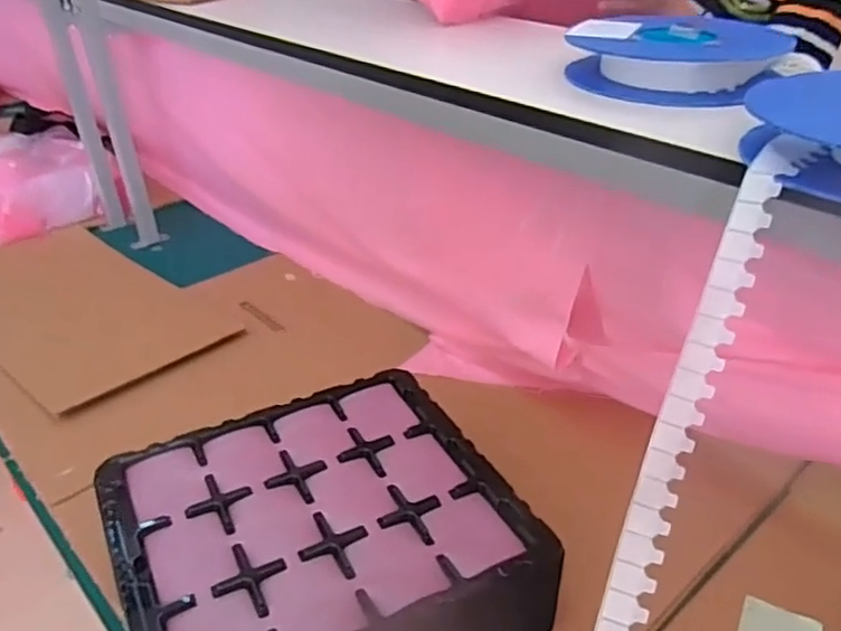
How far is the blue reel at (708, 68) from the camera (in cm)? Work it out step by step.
Edge pixels: (566, 66), (820, 66)
Real size ≈ 24.9 cm
Size in the image = 820 − 566 = 254 px
Focal length ≈ 690 px
Depth = focal length × real size ÷ size in the image = 690 × 24.9 ÷ 254 = 67.6 cm
